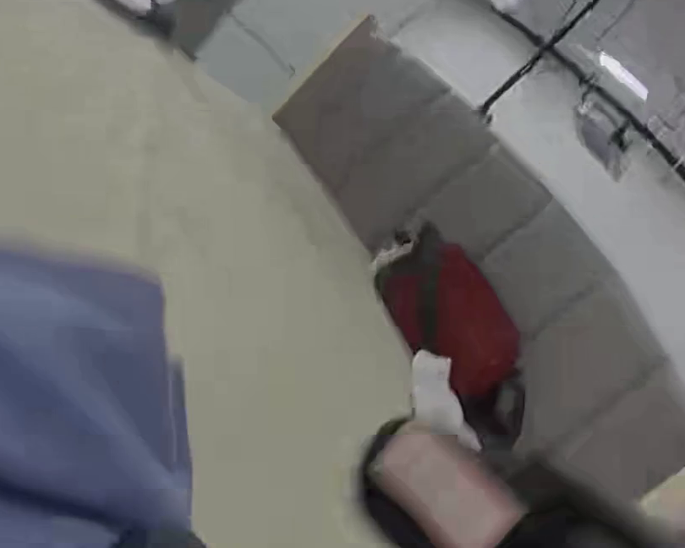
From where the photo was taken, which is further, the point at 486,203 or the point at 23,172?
the point at 486,203

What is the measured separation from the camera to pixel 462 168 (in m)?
0.915

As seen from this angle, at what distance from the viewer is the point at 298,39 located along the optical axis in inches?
118.40

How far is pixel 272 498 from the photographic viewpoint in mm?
246

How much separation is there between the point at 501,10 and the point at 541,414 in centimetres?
780.5

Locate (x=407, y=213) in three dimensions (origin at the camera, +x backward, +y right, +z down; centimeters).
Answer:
(-94.7, 12.9, -11.6)

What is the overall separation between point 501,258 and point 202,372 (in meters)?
0.683

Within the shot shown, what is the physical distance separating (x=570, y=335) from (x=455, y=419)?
0.269 m

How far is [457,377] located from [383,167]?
46.9cm

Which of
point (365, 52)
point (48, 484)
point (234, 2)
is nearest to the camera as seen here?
point (48, 484)

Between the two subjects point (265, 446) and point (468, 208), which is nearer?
point (265, 446)

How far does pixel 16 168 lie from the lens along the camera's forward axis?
23.2cm

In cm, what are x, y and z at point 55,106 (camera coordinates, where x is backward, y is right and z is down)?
(-32.2, -21.6, -14.2)

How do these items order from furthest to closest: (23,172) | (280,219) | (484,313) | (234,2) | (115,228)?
(234,2) > (484,313) > (280,219) > (115,228) > (23,172)

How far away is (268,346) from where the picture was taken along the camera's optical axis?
14.02 inches

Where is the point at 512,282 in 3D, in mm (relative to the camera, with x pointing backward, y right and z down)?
(-820, 294, 8)

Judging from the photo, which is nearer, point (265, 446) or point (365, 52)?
point (265, 446)

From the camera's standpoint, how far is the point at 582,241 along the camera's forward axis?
785 millimetres

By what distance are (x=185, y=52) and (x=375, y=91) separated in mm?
2311

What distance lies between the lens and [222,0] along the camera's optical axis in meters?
2.805

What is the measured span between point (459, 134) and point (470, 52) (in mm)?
6940

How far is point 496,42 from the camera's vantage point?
22.086 ft

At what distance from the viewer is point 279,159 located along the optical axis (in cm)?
87.9
